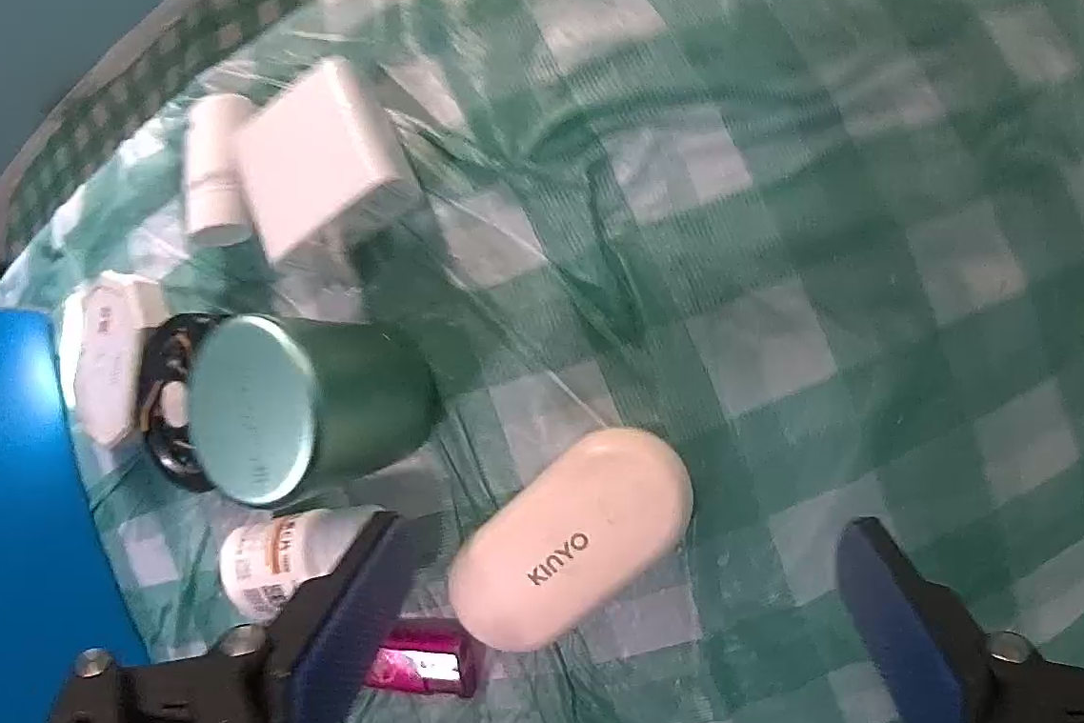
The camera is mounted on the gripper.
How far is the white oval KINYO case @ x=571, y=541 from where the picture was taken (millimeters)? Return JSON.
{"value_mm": 140}
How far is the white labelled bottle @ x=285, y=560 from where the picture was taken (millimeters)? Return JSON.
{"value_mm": 143}
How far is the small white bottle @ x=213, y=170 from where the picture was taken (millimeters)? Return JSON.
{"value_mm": 152}
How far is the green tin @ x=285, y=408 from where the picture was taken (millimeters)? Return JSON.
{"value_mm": 108}
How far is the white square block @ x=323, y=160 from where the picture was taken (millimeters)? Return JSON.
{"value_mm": 145}
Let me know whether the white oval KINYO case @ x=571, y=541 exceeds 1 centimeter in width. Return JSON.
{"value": true}
